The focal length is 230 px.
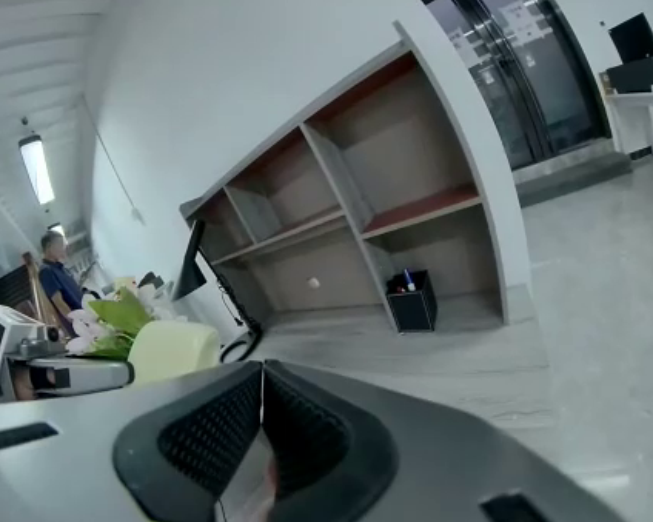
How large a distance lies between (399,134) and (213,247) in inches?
29.37

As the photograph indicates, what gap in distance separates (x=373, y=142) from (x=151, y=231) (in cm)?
160.7

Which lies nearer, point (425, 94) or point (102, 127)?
point (425, 94)

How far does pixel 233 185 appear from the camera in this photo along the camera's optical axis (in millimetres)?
633

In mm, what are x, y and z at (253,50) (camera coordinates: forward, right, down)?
(505, -179, -618)

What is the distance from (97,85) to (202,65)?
1351 mm

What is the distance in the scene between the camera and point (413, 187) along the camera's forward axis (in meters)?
0.544

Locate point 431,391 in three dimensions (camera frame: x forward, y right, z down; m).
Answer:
(0.412, 0.208, 0.245)

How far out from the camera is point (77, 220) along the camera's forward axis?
9.007ft

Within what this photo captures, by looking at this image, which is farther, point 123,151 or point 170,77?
point 123,151

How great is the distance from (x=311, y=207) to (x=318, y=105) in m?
0.317

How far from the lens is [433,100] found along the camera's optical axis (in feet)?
1.413

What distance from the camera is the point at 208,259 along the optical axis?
809 millimetres

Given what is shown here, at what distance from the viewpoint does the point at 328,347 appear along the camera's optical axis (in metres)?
0.664

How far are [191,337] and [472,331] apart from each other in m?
0.550

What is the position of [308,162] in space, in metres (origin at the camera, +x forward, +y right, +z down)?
(0.621, -0.042, -0.276)

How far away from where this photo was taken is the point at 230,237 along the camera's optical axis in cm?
91.1

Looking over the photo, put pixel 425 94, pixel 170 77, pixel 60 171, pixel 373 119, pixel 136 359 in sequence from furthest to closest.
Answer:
pixel 60 171 > pixel 170 77 > pixel 373 119 > pixel 425 94 > pixel 136 359

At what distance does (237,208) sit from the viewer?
63.4 centimetres

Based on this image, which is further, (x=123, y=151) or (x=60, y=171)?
(x=60, y=171)

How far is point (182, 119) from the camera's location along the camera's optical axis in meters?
0.740

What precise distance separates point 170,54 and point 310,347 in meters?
1.244

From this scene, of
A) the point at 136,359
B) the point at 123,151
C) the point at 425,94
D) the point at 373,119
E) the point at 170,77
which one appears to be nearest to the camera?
the point at 136,359
